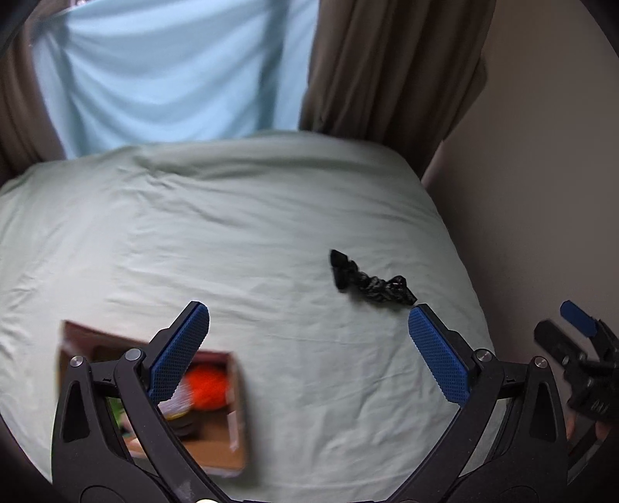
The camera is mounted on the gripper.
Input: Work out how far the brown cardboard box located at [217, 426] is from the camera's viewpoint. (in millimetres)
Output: 251 mm or so.
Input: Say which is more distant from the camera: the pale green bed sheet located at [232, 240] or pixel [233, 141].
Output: Pixel [233, 141] is deeper.
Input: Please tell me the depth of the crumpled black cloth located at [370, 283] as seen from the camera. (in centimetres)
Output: 41.1 cm, roughly.
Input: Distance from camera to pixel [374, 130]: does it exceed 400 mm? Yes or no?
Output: Yes
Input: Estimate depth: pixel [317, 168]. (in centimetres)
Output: Approximately 59.9 cm.
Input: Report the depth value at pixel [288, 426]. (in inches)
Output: Looks like 10.8 in.
